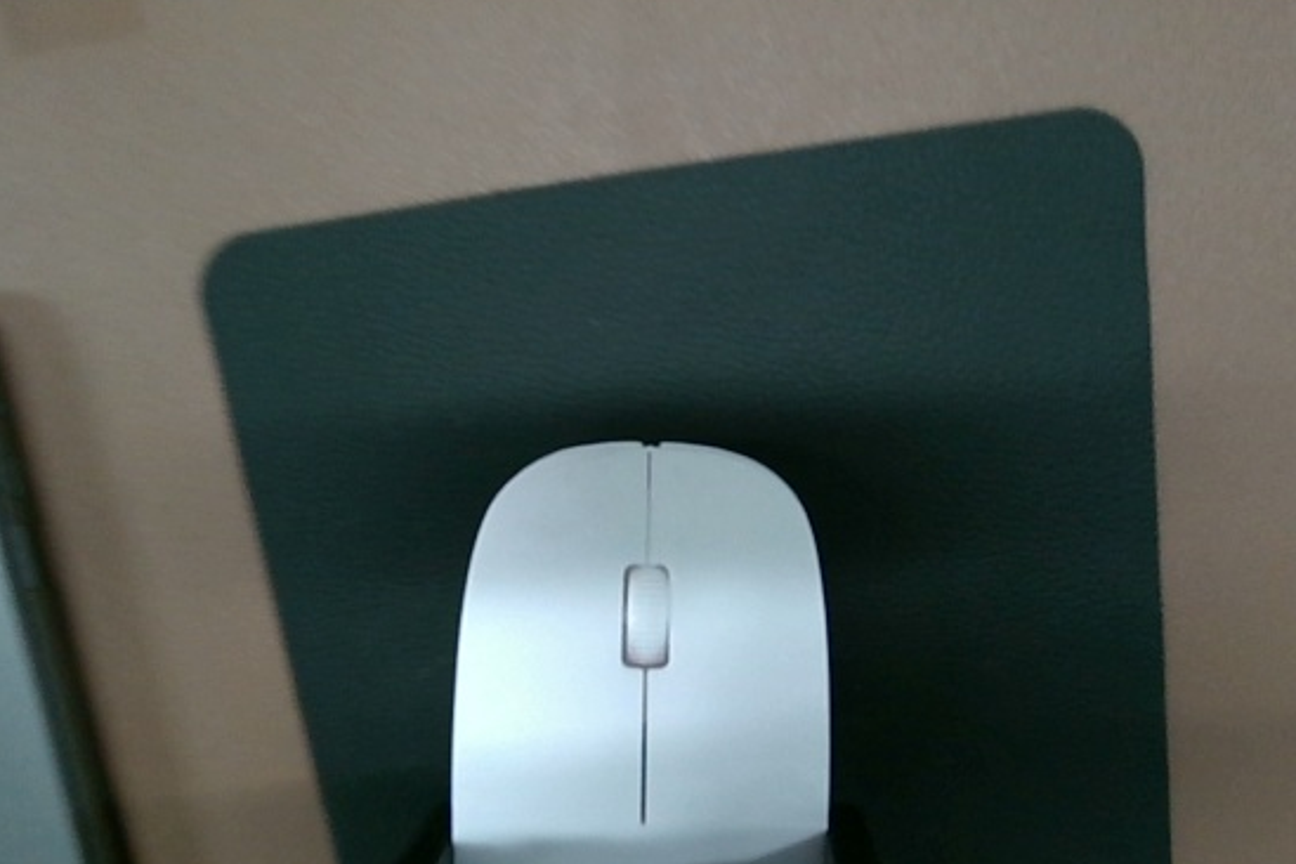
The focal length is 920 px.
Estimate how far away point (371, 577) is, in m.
0.168
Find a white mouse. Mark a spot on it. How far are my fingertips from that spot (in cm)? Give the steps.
Where the fingertips would meet: pixel (644, 849), depth ≈ 16.4 cm
White mouse: pixel (643, 692), depth ≈ 13.5 cm
Forward = object depth − fingertip depth = 13.5 − 16.4 = -2.9 cm
Right of the fingertips ≈ 0.2 cm
Down from the fingertips ≈ -3.4 cm
Distance = √(forward² + right² + down²) = √((-2.9)² + 0.2² + (-3.4)²) = 4.5 cm
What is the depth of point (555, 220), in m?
0.155
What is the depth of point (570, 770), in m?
0.134
